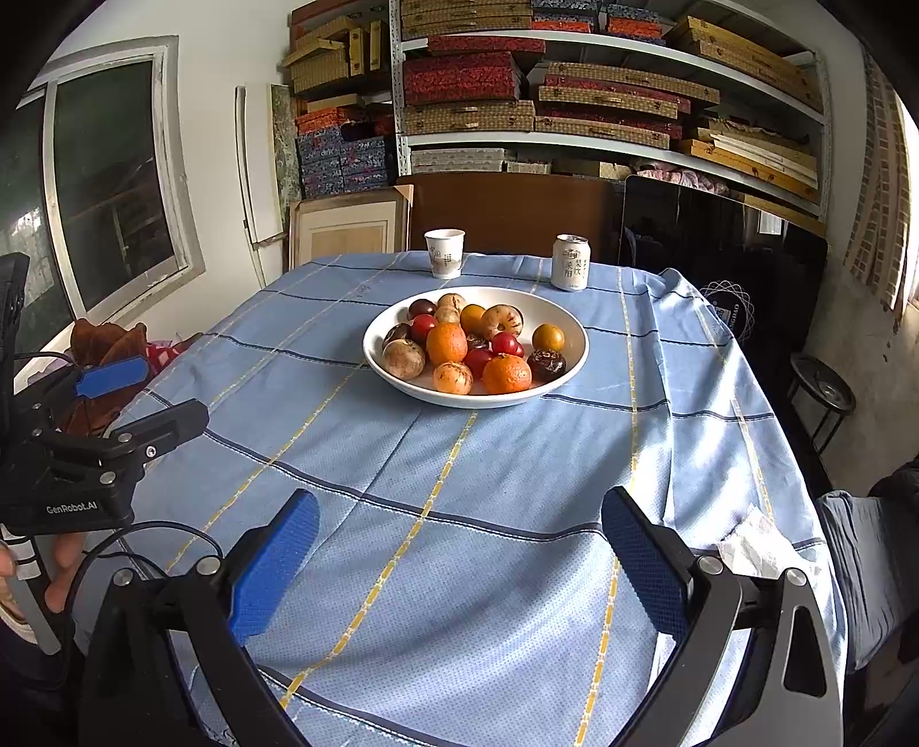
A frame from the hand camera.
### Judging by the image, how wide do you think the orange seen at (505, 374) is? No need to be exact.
5 centimeters

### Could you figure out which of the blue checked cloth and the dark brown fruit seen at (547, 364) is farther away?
The dark brown fruit

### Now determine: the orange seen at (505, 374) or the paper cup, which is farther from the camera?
The paper cup

